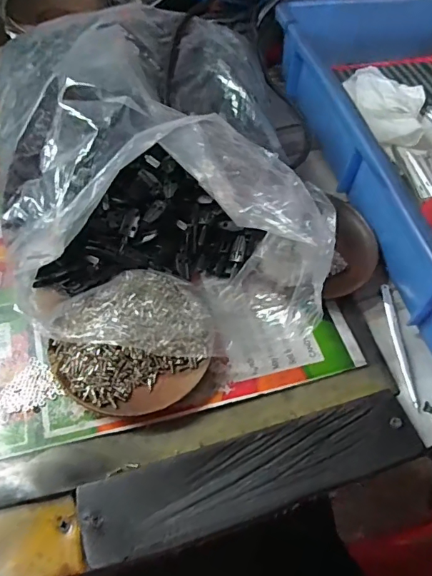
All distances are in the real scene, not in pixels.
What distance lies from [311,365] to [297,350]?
15 millimetres

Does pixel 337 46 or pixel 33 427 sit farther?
pixel 337 46

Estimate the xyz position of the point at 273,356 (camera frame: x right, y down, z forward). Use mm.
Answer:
(44, 52, 351)

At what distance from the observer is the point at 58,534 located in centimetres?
27.7

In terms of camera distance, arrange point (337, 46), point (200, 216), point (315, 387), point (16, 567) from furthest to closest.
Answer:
point (337, 46)
point (200, 216)
point (315, 387)
point (16, 567)

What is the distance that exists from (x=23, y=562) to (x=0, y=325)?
0.535 feet

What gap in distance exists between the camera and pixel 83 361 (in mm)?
315

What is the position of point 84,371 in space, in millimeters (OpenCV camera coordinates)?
(-89, 57, 313)

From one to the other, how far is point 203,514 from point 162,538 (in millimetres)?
28

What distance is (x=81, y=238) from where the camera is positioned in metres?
0.358

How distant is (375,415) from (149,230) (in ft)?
0.733

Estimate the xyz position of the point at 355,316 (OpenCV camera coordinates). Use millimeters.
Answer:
(114, 24, 380)

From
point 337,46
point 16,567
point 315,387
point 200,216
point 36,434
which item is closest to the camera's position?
point 16,567

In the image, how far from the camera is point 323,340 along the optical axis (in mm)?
365

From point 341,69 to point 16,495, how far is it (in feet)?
1.784

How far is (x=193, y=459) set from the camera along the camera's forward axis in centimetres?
29.8

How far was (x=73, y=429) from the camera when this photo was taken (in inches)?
12.22

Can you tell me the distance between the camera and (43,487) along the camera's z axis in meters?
0.287

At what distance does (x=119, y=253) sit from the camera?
1.203 ft

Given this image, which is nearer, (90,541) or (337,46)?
(90,541)

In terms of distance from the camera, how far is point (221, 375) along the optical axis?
0.340 meters

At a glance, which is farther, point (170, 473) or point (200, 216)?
point (200, 216)

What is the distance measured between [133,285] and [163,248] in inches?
1.85
